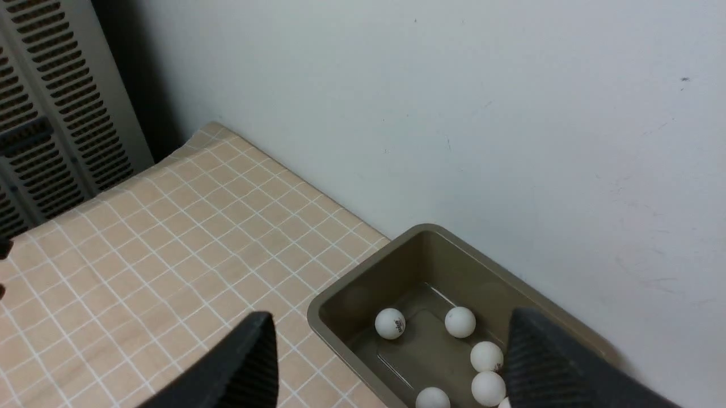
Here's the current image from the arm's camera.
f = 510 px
the ball at <389, 319> depth estimate (cm) ... 66.4
the ball at <389, 319> physical width (cm) ... 3.9
